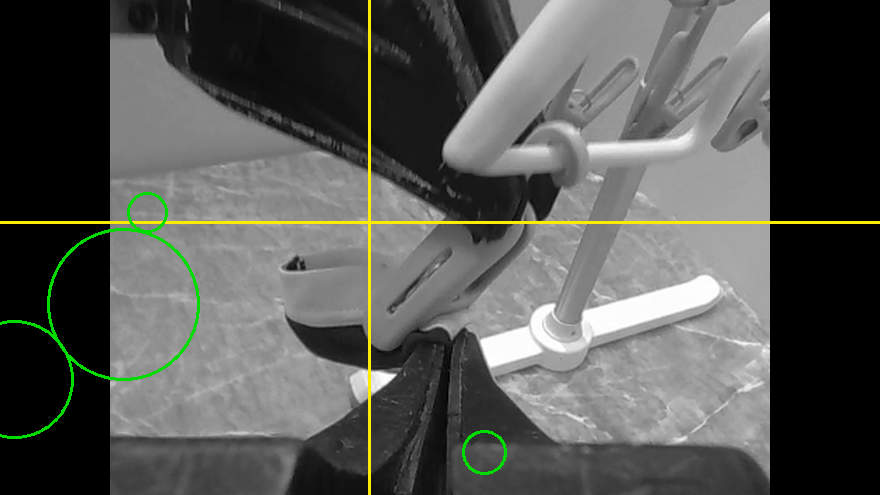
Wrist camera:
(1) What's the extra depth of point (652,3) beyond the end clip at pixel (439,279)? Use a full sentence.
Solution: Point (652,3) is more remote from the camera than the end clip at pixel (439,279) by 50.1 centimeters.
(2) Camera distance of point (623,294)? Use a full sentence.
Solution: Relative to the camera, point (623,294) sits at a depth of 55.1 centimeters.
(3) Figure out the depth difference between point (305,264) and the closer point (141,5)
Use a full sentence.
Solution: Taking point (141,5) as the reference, point (305,264) is farther away by 3.1 centimeters.
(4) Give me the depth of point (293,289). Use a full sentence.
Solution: The range from the camera to point (293,289) is 15.4 centimeters.
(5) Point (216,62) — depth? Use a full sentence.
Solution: The camera is separated from point (216,62) by 12.8 centimeters.
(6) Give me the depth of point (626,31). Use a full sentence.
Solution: The estimated depth of point (626,31) from the camera is 67.8 centimeters.
